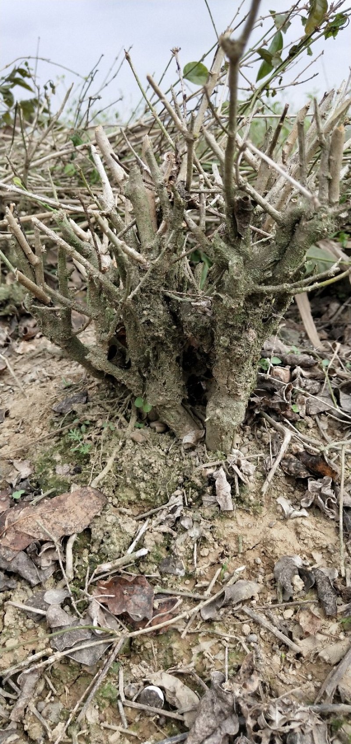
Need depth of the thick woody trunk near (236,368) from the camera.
421 mm
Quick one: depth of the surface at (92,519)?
440 mm
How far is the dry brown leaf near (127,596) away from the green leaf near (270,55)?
437 mm
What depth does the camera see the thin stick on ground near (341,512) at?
431 mm
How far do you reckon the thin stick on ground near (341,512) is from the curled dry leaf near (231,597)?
113 mm
